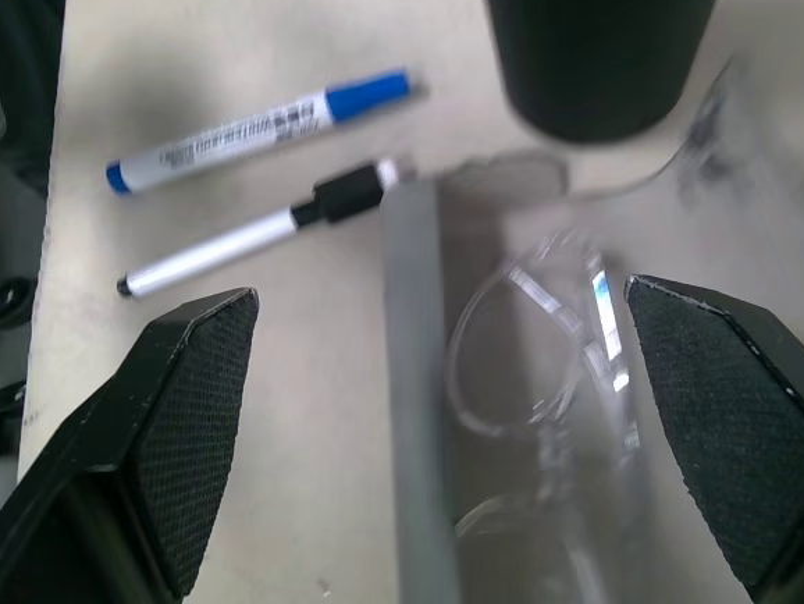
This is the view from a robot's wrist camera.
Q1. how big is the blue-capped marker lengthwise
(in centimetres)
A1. I'd guess 12.7 centimetres.

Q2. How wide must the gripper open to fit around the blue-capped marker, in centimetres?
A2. Maybe 1.3 centimetres.

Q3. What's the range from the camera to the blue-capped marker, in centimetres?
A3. Around 20.7 centimetres.

